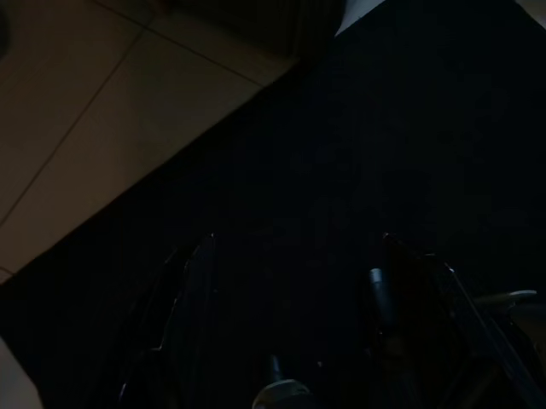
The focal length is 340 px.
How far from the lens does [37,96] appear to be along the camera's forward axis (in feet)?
2.544

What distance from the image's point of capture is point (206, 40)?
81.6 centimetres

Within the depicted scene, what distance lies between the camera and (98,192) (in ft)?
2.341

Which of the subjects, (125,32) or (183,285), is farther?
(125,32)

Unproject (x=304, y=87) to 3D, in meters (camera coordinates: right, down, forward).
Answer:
(0.075, -0.278, 0.788)

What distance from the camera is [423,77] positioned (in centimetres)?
80.0

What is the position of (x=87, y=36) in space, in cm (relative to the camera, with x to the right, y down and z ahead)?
(-44.8, -41.1, 80.4)

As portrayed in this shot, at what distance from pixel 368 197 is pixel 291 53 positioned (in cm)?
38.7

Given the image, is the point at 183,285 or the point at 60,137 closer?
the point at 183,285

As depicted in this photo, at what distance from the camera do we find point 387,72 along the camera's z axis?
2.606 ft

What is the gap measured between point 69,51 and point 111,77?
0.127 metres

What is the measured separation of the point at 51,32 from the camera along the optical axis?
2.643ft

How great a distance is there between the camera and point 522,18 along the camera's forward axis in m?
0.858

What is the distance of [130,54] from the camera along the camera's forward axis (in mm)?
799

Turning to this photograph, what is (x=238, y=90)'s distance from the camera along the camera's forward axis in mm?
790

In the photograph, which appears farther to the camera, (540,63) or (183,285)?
(540,63)

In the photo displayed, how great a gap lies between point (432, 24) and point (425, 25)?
0.021 meters

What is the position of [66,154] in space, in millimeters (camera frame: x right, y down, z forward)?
(-455, -114, 738)

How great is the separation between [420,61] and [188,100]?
56.2 centimetres

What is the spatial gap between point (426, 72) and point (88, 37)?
819 millimetres

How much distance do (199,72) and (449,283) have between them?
0.820 meters
